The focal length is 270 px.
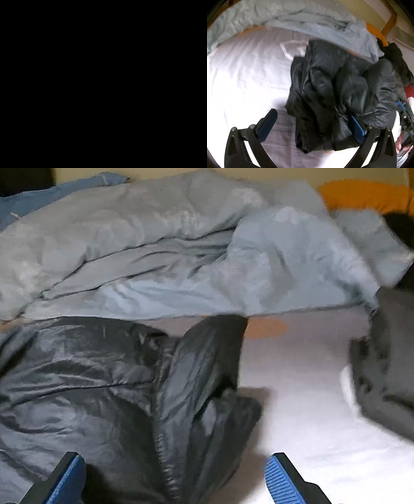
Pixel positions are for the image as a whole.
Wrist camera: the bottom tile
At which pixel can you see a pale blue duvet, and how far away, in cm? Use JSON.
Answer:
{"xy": [153, 261], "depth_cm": 57.4}

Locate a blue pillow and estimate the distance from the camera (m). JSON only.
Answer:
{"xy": [35, 199], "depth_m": 0.804}

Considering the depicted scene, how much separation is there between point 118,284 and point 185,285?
0.525ft

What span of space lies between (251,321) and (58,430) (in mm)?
339

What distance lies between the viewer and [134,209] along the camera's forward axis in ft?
1.986

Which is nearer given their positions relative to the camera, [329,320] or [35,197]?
[329,320]

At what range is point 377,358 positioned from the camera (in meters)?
0.238

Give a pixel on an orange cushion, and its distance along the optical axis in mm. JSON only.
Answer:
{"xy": [370, 193], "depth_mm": 647}

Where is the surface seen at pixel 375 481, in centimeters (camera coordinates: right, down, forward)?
(14.2, 10.8, 16.3)

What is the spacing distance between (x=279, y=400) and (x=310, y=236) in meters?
0.347

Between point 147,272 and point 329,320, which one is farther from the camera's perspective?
point 147,272

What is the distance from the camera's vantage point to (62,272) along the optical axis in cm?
55.4

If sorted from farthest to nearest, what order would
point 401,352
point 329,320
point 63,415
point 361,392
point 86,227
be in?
point 86,227, point 329,320, point 361,392, point 401,352, point 63,415

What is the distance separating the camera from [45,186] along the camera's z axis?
826 mm

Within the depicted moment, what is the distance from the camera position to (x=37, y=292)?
0.551 meters

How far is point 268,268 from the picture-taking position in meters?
0.458

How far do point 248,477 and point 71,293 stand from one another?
1.765ft

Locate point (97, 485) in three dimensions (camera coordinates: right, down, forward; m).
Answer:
(-0.051, 0.070, 0.106)

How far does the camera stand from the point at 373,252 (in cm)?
50.9

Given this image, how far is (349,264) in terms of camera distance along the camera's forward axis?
421mm

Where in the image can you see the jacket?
(96, 411)
